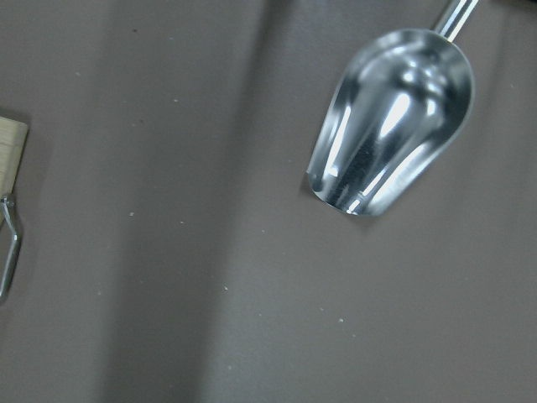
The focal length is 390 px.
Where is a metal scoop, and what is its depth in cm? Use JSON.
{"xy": [401, 101], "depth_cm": 30.0}
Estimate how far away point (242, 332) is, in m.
0.333
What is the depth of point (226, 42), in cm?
32.4
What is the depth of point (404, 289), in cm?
33.3
